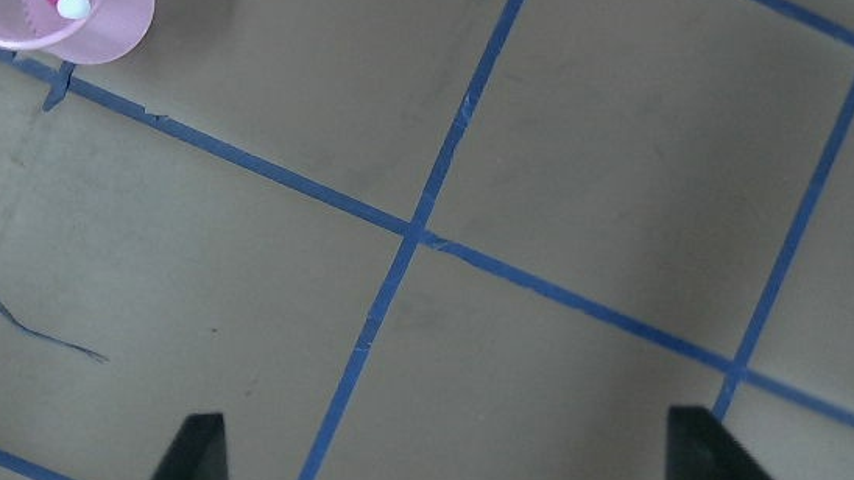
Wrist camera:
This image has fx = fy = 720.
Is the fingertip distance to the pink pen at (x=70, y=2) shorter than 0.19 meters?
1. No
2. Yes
1
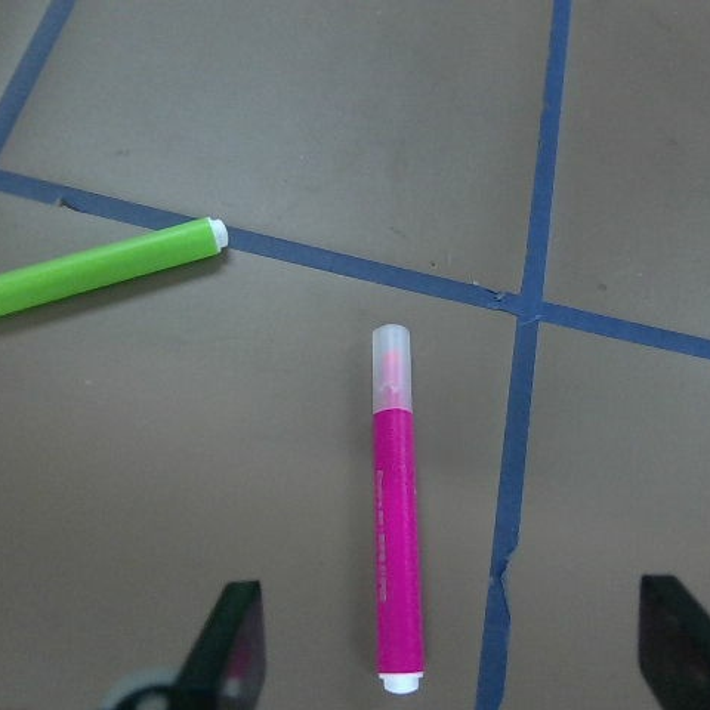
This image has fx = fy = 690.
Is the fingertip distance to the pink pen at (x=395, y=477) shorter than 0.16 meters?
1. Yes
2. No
1
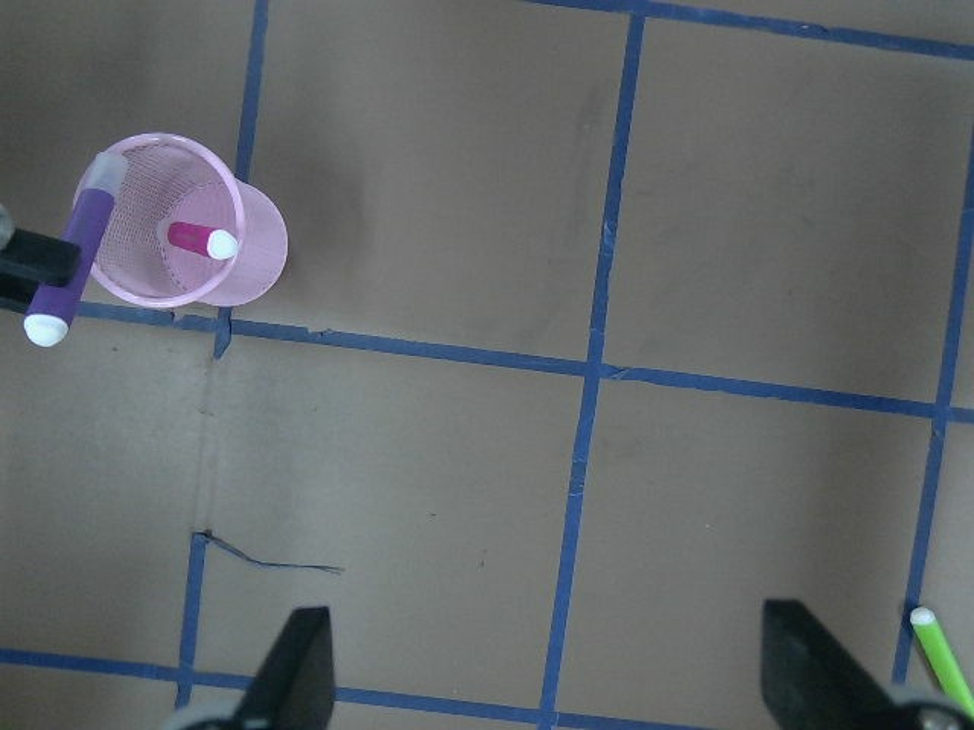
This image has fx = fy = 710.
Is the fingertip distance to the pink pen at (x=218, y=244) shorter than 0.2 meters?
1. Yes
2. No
2
